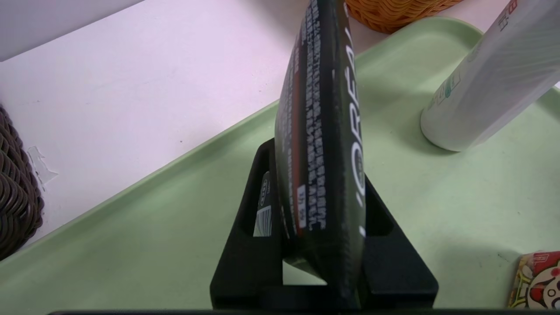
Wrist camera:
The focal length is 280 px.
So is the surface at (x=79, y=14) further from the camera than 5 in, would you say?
Yes
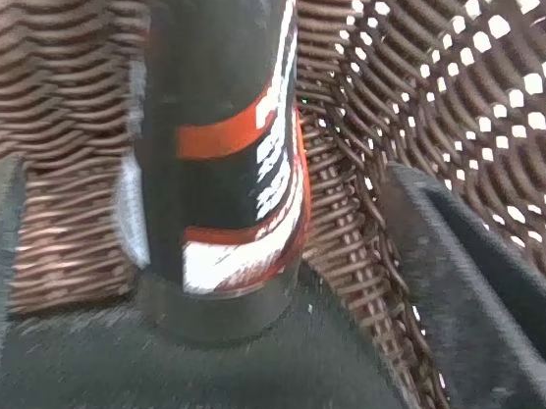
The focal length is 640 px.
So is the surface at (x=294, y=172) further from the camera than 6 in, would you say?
No
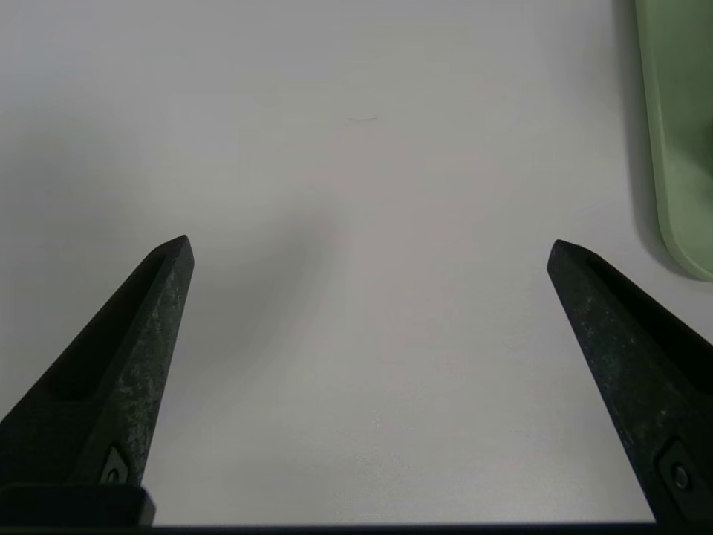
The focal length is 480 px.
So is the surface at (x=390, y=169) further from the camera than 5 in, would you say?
Yes
